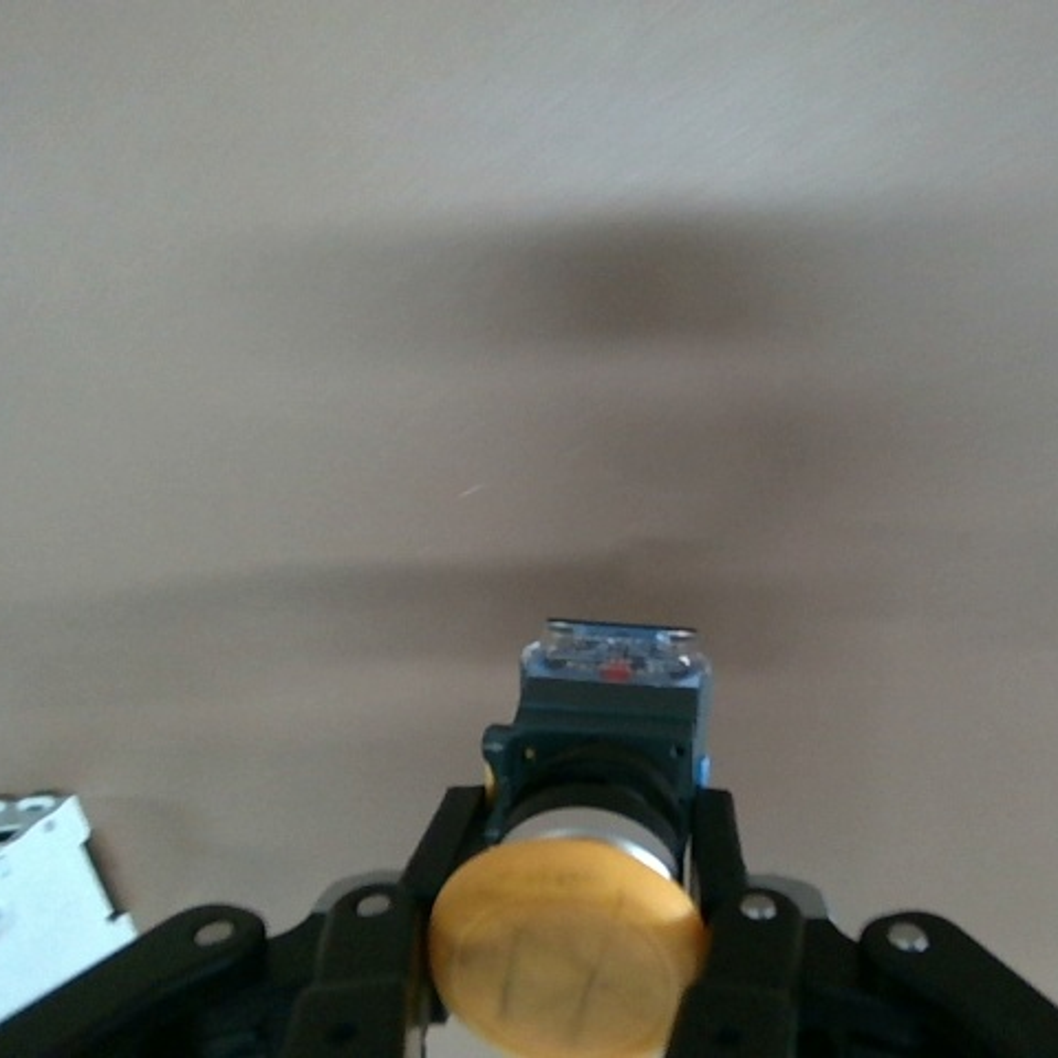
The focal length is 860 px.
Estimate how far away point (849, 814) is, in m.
0.282
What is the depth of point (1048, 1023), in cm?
9.4
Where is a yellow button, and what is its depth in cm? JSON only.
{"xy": [563, 946], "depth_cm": 11.1}
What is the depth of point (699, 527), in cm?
24.7
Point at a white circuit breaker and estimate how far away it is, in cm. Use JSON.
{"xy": [29, 920], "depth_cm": 26.4}
